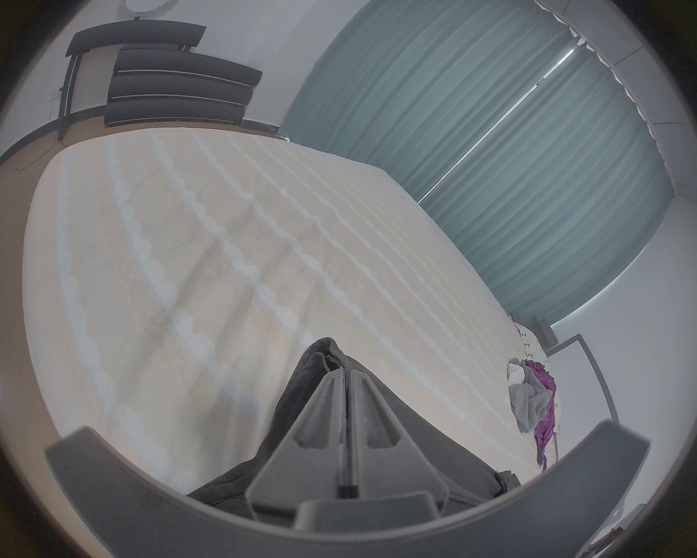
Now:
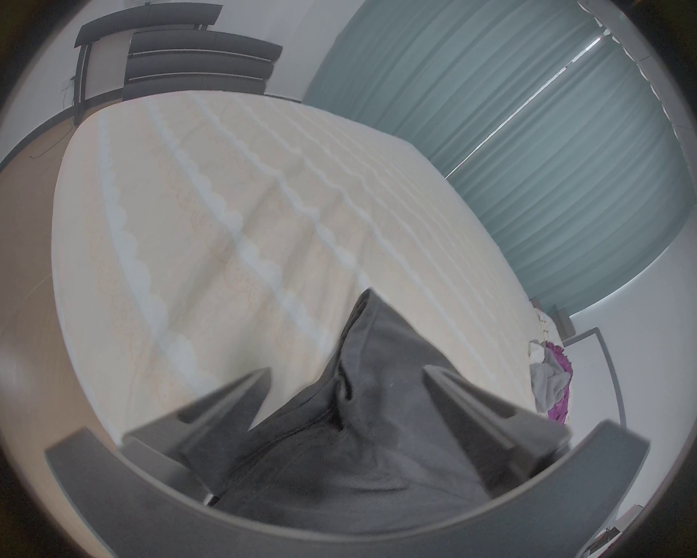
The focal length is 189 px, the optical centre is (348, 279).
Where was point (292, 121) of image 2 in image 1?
[250, 159]
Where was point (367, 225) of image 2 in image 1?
[316, 276]
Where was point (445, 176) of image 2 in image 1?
[419, 199]
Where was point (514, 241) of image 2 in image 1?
[489, 258]
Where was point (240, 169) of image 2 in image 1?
[183, 228]
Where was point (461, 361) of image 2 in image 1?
[422, 408]
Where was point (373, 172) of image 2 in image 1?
[333, 209]
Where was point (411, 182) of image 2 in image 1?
[377, 214]
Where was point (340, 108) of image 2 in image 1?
[317, 134]
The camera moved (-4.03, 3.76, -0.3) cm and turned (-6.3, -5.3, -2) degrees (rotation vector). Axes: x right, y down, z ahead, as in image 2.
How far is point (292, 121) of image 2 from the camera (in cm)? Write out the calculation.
Same point in image 1: (250, 159)
Lens distortion: too large to triangulate
Depth ≈ 28.3 cm
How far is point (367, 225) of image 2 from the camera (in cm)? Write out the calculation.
Same point in image 1: (316, 276)
Lens distortion: small
Corrected for the turn = (316, 276) rotated by (6.3, 5.3, 2) degrees = (334, 254)
Shift in x = 334 - 367 = -33 px
Pixels from centre = 334 - 348 = -14 px
Depth = (focal length * move right - pixels from centre * move ahead) / shift = (189 * (-4.03) - (-14) * (-0.3)) / (-33) = (-761.67 - 4.2) / (-33) = -765.87 / (-33) = 23.2 cm
